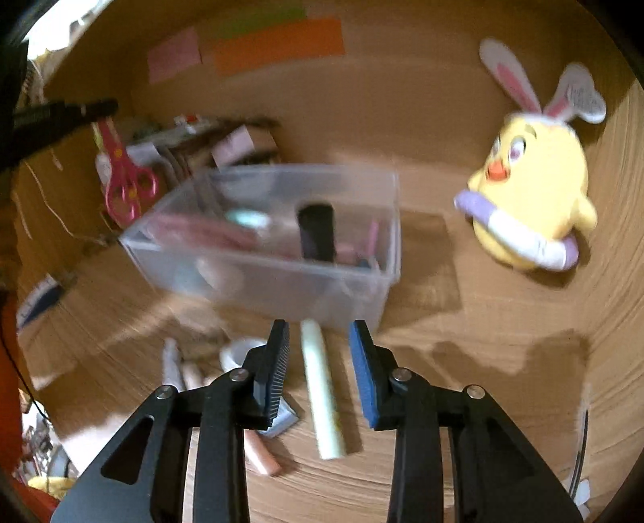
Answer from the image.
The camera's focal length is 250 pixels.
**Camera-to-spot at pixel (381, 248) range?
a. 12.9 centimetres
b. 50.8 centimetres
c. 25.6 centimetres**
c. 25.6 centimetres

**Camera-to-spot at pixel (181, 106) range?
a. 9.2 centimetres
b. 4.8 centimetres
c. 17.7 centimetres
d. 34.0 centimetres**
d. 34.0 centimetres

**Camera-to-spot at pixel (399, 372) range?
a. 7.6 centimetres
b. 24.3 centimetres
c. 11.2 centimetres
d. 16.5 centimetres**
a. 7.6 centimetres

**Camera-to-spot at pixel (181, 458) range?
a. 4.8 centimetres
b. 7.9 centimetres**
a. 4.8 centimetres

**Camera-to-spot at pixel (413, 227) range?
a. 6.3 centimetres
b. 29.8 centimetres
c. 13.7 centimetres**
b. 29.8 centimetres

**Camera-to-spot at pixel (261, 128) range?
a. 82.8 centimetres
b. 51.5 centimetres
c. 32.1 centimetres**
c. 32.1 centimetres

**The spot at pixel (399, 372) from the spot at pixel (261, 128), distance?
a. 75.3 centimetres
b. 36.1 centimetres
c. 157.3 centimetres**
b. 36.1 centimetres

